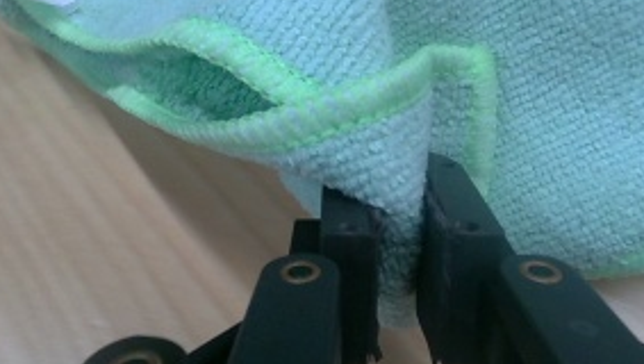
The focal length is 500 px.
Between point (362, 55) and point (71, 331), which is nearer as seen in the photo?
point (362, 55)

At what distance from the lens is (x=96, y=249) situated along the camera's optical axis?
0.15 meters

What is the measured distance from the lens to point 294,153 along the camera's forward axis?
0.268ft

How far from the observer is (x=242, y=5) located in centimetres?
8.7

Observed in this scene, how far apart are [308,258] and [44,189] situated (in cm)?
12.3

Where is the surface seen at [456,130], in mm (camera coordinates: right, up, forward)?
(28, 11, 101)

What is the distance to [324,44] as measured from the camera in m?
0.08

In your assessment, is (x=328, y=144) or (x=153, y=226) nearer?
(x=328, y=144)

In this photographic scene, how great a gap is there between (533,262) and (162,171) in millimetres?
118

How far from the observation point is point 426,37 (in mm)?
93

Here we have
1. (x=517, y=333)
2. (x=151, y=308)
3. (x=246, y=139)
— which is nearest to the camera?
(x=517, y=333)

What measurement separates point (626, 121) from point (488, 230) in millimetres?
50

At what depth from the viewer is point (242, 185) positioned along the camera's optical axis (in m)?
0.15

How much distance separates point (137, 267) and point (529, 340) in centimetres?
11.4

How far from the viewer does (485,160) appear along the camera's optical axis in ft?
0.34

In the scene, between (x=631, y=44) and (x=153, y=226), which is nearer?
(x=631, y=44)

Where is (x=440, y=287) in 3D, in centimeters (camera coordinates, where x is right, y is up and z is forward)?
(1.8, -1.6, 7.3)

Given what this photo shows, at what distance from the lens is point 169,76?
116mm

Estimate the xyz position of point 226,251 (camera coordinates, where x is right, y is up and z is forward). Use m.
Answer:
(-0.026, -0.019, 0.140)

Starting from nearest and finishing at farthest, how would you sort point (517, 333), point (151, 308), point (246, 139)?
point (517, 333) < point (246, 139) < point (151, 308)

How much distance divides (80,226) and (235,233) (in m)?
0.05

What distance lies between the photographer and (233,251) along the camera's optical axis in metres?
0.14

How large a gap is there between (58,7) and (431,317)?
14.9cm
